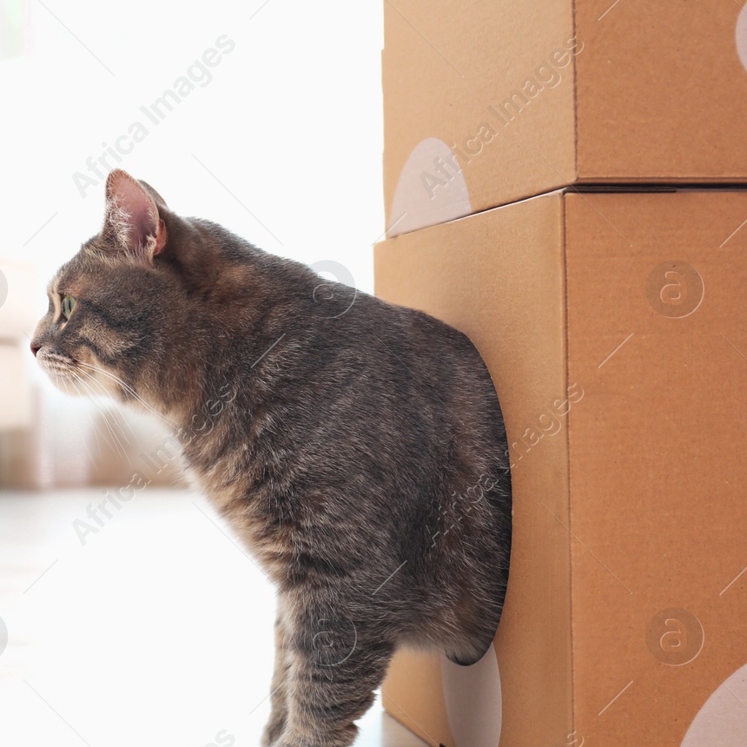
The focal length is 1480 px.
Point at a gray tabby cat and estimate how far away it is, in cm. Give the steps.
Position in the image: (300, 454)
Endpoints: (116, 171), (456, 660)
Size in pixels = √((456 − 116)² + (660 − 171)²) = 596 px
True size ≈ 36.9 cm
Distance = focal length × true size / size in pixels = 1480 × 36.9 / 596 = 91.6 cm
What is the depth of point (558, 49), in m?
0.818
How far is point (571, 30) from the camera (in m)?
0.807
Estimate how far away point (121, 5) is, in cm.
231.7
